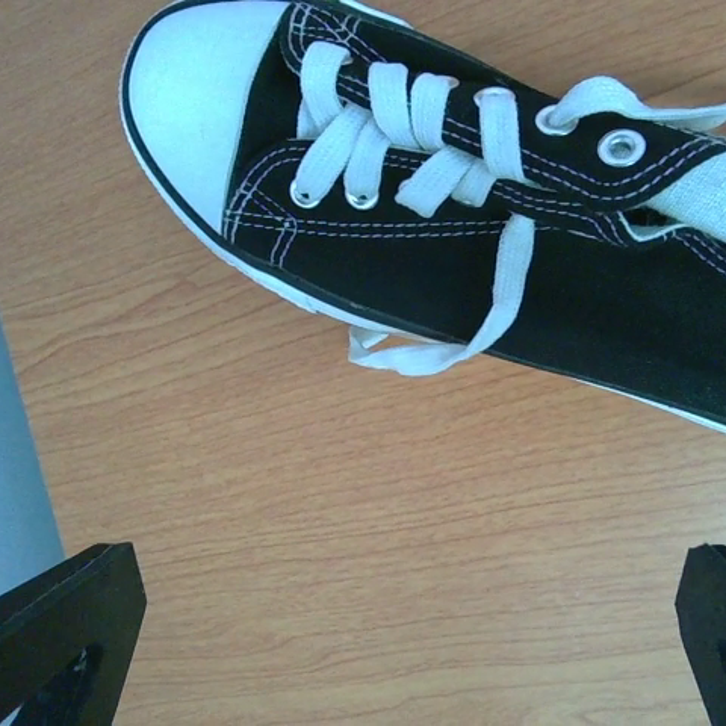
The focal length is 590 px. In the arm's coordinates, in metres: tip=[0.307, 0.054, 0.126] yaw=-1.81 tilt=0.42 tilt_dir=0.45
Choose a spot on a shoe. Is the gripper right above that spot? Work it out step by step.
Shoe: pixel (413, 195)
Spot straight below the gripper: (501, 431)
Gap right in the image ≈ -0.018 m
Gap up in the image ≈ 0.072 m
Image right, in the arm's axes = (cos(yaw), sin(yaw)) = (cos(-1.81), sin(-1.81)) = (-0.237, -0.972)
Image up, in the arm's axes = (-sin(yaw), cos(yaw)) = (0.972, -0.237)
Move = gap right × image right + gap up × image up = -0.018 × (-0.237, -0.972) + 0.072 × (0.972, -0.237) = (0.074, 0.000) m
Target = tip + move = (0.307, 0.054) + (0.074, 0.000) = (0.381, 0.054) m
Distance to move = √(0.074² + 0.000²) = 0.074 m
Lined up (within 0.02 m)? 0.074 ≥ 0.02, so no
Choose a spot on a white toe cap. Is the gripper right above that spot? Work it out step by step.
White toe cap: pixel (191, 68)
Spot straight below the gripper: (501, 431)
Gap right in the image ≈ -0.086 m
Gap up in the image ≈ 0.113 m
Image right, in the arm's axes = (cos(yaw), sin(yaw)) = (cos(-1.81), sin(-1.81)) = (-0.237, -0.972)
Image up, in the arm's axes = (-sin(yaw), cos(yaw)) = (0.972, -0.237)
Move = gap right × image right + gap up × image up = -0.086 × (-0.237, -0.972) + 0.113 × (0.972, -0.237) = (0.130, 0.057) m
Target = tip + move = (0.307, 0.054) + (0.130, 0.057) = (0.437, 0.111) m
Distance to move = √(0.130² + 0.057²) = 0.142 m
Lined up (within 0.02 m)? 0.142 ≥ 0.02, so no
